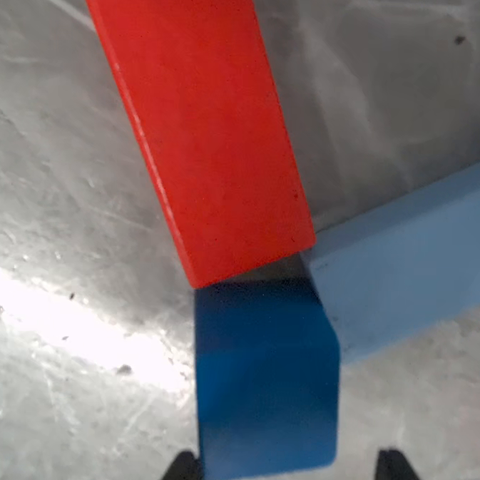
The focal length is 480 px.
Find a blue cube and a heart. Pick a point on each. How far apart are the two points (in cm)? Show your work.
Blue cube: at (264, 381), depth ≈ 9.5 cm
Heart: at (199, 107), depth ≈ 9.5 cm
Offset across the image ≈ 5.2 cm
Depth offset = 9.5 - 9.5 = 0.0 cm
Total distance = sqrt(offset across the image^2 + depth offset^2) = sqrt(5.2^2 + 0.0^2) = 5.2 cm
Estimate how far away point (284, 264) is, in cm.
12.3
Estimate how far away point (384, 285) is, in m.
0.115
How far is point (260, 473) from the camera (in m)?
0.099
